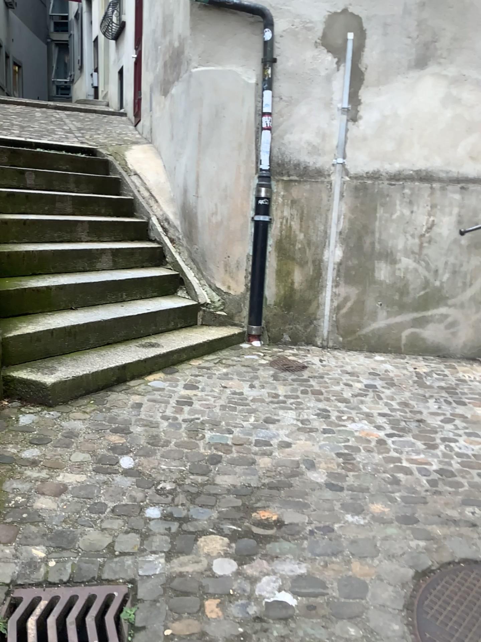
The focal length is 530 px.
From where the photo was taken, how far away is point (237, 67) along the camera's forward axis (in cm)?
399

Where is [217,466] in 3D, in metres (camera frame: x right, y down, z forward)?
(-0.10, 0.69, 2.39)

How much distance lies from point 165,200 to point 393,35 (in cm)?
228

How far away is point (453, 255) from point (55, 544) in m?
3.33

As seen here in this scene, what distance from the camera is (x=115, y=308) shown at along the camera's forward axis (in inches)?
145

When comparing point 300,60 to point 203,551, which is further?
point 300,60

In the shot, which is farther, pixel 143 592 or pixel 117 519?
pixel 117 519

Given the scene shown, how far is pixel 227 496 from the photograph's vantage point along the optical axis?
2.18 m

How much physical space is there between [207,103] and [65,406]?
103 inches

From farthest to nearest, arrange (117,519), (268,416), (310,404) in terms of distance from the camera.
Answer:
(310,404), (268,416), (117,519)

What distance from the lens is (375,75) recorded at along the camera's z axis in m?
3.93

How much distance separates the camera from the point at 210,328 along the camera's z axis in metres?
4.02

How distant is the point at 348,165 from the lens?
4000 millimetres

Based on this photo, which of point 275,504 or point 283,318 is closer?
point 275,504

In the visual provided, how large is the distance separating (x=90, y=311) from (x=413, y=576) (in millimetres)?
2537

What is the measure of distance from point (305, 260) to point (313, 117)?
1066mm

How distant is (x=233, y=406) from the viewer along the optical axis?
3.01 meters

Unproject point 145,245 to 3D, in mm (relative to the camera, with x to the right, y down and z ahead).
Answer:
(-801, -579, 4527)

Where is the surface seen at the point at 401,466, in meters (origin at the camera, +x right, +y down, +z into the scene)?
(0.75, 0.71, 2.47)

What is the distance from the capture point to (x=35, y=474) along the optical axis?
2.21 metres

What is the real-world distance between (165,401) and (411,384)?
5.34ft

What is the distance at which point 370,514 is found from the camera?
6.91 feet

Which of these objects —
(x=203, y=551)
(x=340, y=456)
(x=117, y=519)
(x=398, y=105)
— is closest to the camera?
(x=203, y=551)
